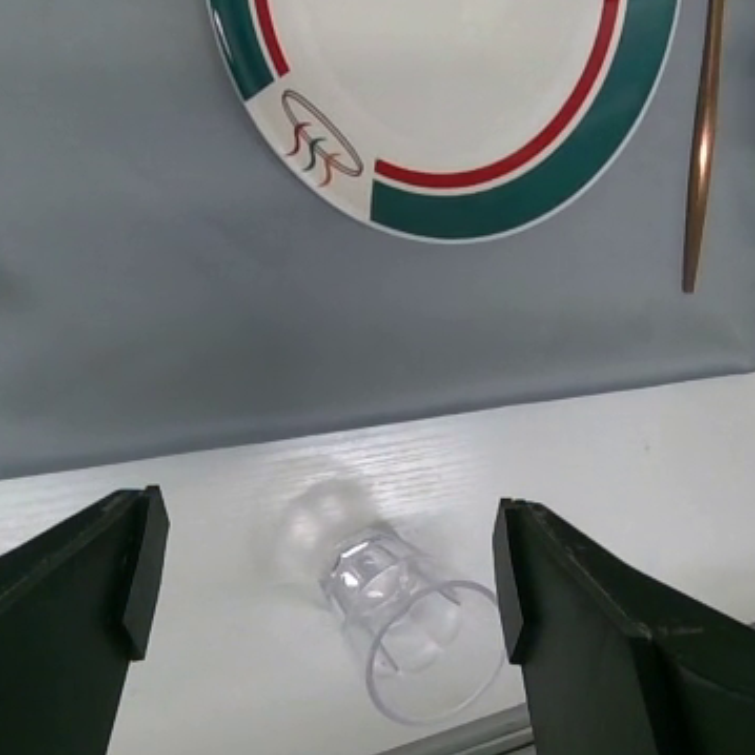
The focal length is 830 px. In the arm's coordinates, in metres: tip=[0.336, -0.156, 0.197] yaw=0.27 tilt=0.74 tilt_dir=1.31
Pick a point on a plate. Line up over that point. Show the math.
Plate: pixel (449, 68)
Going straight down, the gripper lands at: (139, 349)
Offset right in the image: about 0.124 m
Offset up in the image: about 0.105 m
Image right, in the arm's axes = (cos(yaw), sin(yaw)) = (cos(0.27), sin(0.27)) = (0.964, 0.267)
Image up, in the arm's axes = (-sin(yaw), cos(yaw)) = (-0.267, 0.964)
Move = offset right * image right + offset up * image up = 0.124 * (0.964, 0.267) + 0.105 * (-0.267, 0.964) = (0.092, 0.134) m
Target = tip + move = (0.336, -0.156) + (0.092, 0.134) = (0.428, -0.022) m
Length of the move = sqrt(0.092^2 + 0.134^2) = 0.163 m
Already lined up (within 0.02 m)? 0.163 >= 0.02, so no
